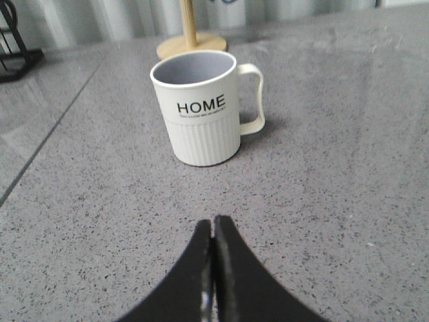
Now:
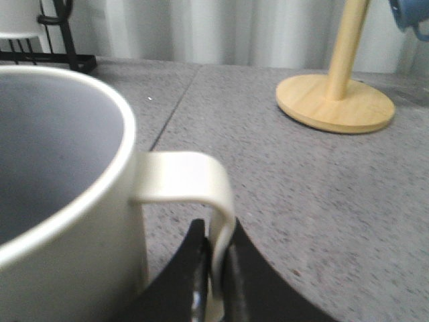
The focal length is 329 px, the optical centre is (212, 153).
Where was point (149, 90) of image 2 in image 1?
[79, 64]
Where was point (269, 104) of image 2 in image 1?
[155, 59]
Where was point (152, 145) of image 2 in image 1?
[80, 92]
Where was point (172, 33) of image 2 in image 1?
[94, 23]
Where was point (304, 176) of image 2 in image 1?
hidden
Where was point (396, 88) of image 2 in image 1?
[240, 34]
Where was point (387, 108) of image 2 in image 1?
[220, 47]
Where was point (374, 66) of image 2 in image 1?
[234, 22]
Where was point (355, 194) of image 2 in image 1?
hidden
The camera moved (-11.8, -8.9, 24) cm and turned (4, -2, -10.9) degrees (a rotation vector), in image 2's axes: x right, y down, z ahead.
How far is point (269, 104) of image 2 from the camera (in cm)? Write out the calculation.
Match in image 1: (155, 59)
Lens distortion: small
Without the rotation = (155, 59) rotated by (-4, 2, 10.9) degrees = (184, 76)
Parallax in x = 184 - 269 = -85 px
Pixels from centre = 184 - 212 = -28 px
Depth = (focal length * move right - pixels from centre * move ahead) / parallax = (329 * (-11.8) - (-28) * 24) / (-85) = (-3882.2 - (-672)) / (-85) = -3210.2 / (-85) = 37.8 cm
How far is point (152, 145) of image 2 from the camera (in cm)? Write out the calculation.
Match in image 1: (80, 92)
Lens distortion: small
Without the rotation = (80, 92) rotated by (-4, 2, 10.9) degrees = (106, 94)
Parallax in y = 94 - 145 = -51 px
Pixels from centre = 94 - 153 = -59 px
Depth = (focal length * move down - pixels from centre * move ahead) / parallax = (329 * (-8.9) - (-59) * 24) / (-51) = (-2928.1 - (-1416)) / (-51) = -1512.1 / (-51) = 29.6 cm
